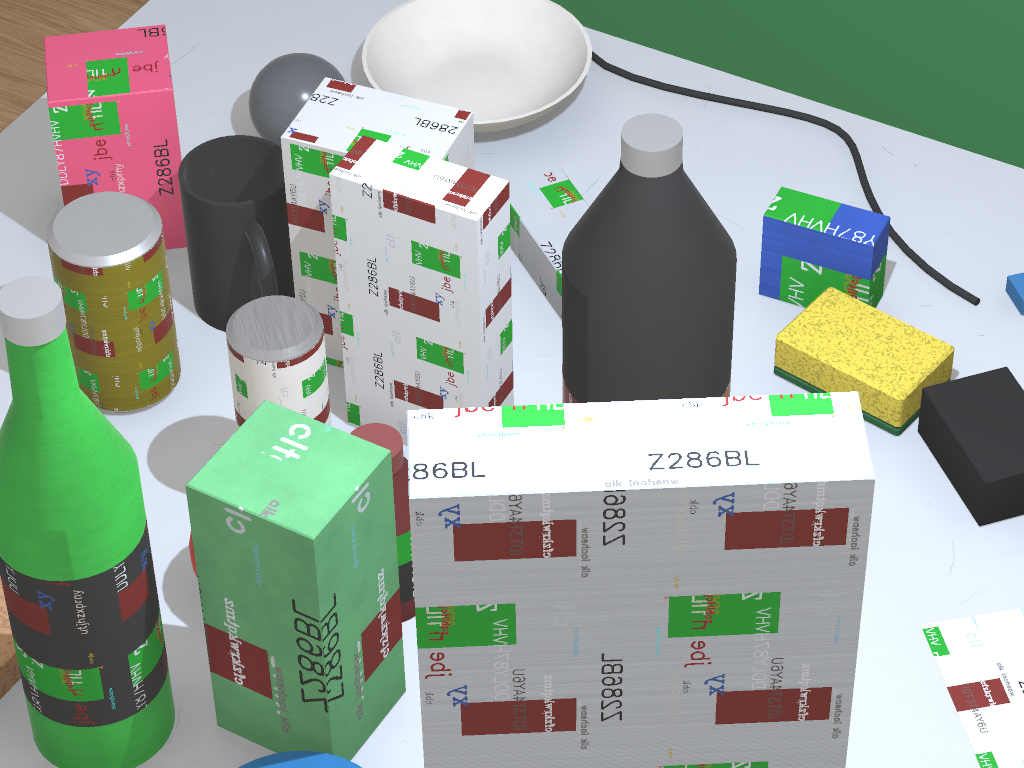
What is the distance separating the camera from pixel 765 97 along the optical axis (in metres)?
1.893

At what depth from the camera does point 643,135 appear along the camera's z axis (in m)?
1.364

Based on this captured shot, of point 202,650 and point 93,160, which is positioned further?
point 93,160

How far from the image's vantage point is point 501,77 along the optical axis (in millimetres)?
1907

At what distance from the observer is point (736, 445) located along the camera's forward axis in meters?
1.250

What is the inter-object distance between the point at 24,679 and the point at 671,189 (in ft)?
1.372

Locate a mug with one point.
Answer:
[235, 225]

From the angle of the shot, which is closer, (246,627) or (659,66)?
(246,627)

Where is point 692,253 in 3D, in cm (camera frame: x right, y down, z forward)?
(8.9, -6.4, 138.6)

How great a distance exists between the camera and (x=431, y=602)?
1.276m

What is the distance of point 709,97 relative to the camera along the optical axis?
1888 mm

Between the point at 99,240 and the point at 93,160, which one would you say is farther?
the point at 93,160

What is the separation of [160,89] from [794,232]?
0.392 meters

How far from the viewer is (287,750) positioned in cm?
147.9

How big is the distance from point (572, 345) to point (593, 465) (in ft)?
0.653

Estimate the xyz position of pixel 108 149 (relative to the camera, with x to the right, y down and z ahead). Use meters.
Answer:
(-0.247, -0.143, 1.726)

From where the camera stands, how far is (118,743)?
4.802ft

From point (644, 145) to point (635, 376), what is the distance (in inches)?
4.94
